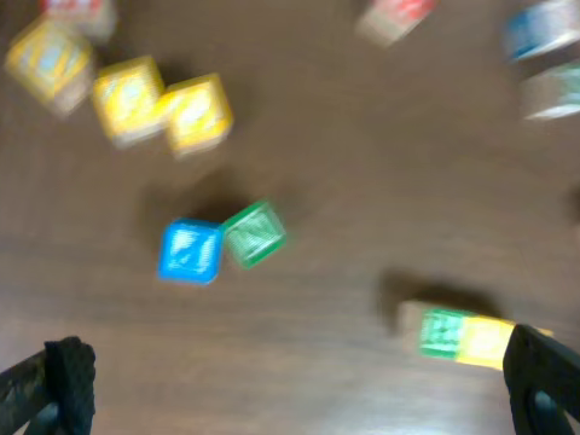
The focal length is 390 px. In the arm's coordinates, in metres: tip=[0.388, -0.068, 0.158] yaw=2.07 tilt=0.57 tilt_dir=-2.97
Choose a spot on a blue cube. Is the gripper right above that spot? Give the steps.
Blue cube: pixel (191, 254)
Spot straight below the gripper: (235, 289)
Gap right in the picture ≈ -0.027 m
Gap up in the picture ≈ 0.024 m
Picture right, in the arm's axes = (cos(yaw), sin(yaw)) = (cos(2.07), sin(2.07)) = (-0.479, 0.878)
Picture up, in the arm's axes = (-sin(yaw), cos(yaw)) = (-0.878, -0.479)
Move = gap right × picture right + gap up × picture up = -0.027 × (-0.479, 0.878) + 0.024 × (-0.878, -0.479) = (-0.008, -0.035) m
New position = tip + move = (0.388, -0.068) + (-0.008, -0.035) = (0.380, -0.103) m
Length of the move = √((-0.008)² + (-0.035)²) = 0.036 m
Lined up (within 0.02 m)? 0.036 ≥ 0.02, so no
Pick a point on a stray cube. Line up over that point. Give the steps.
Stray cube: pixel (255, 235)
Spot straight below the gripper: (235, 289)
Gap right in the picture ≈ 0.009 m
Gap up in the picture ≈ 0.035 m
Picture right, in the arm's axes = (cos(yaw), sin(yaw)) = (cos(2.07), sin(2.07)) = (-0.479, 0.878)
Picture up, in the arm's axes = (-sin(yaw), cos(yaw)) = (-0.878, -0.479)
Move = gap right × picture right + gap up × picture up = 0.009 × (-0.479, 0.878) + 0.035 × (-0.878, -0.479) = (-0.035, -0.009) m
New position = tip + move = (0.388, -0.068) + (-0.035, -0.009) = (0.353, -0.077) m
Length of the move = √((-0.035)² + (-0.009)²) = 0.036 m
Lined up before the move (within 0.02 m)? 0.036 ≥ 0.02, so no
